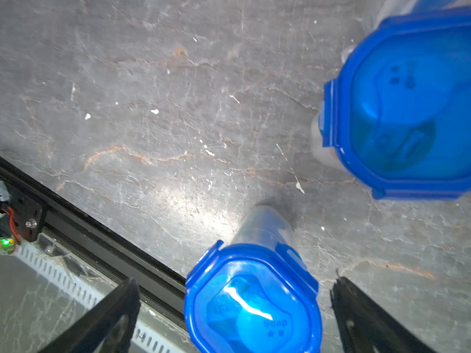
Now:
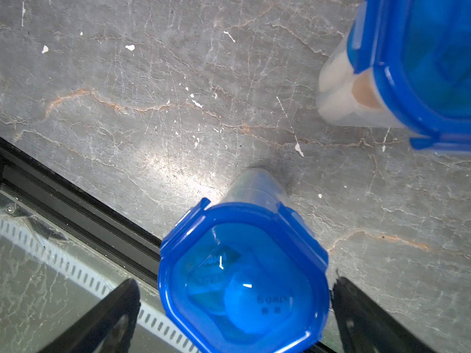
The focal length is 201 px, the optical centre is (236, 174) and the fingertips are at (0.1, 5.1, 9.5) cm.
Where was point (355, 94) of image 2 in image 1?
[330, 154]
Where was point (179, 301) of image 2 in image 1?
[201, 327]
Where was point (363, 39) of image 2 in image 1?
[324, 125]
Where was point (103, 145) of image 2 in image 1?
[130, 190]
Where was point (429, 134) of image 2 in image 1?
[378, 191]
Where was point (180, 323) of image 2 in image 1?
[202, 347]
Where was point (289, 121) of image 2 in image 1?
[289, 163]
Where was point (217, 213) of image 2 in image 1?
[229, 252]
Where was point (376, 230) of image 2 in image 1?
[379, 259]
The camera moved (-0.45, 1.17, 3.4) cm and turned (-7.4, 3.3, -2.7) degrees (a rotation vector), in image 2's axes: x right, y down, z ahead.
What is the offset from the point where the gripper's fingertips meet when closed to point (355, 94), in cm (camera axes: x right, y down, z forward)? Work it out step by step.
Match in image 1: (330, 154)
Lens distortion: small
With the camera's turn undone = (330, 154) rotated by (7.4, -3.3, 2.7) degrees = (319, 132)
Parallax in y = 132 − 94 = 38 px
Pixels from centre = 132 − 174 = -42 px
Depth = (focal length × move down − pixels from centre × move ahead) ÷ parallax = (201 × 1.17 − (-42) × 3.4) ÷ 38 = (235.17 − (-142.8)) ÷ 38 = 377.97 ÷ 38 = 9.9 cm
Right of the camera ≈ 5.9 cm
Down from the camera ≈ -3.7 cm
Offset = (right, down, depth) − fingertips = (5.9, -3.7, 9.9) − (0.1, 5.1, 9.5) = (5.8, -8.8, 0.4) cm
Between the fingers? no
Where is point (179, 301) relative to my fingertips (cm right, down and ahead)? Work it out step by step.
Match in image 1: (201, 327)
Lens distortion: small, but non-square pixels can throw off triangulation
Estimated depth ≈ 9.3 cm
Right of the camera ≈ -2.7 cm
Down from the camera ≈ 5.5 cm
Offset = (right, down, depth) − fingertips = (-2.7, 5.5, 9.3) − (0.1, 5.1, 9.5) = (-2.8, 0.4, -0.2) cm
Between the fingers? maybe
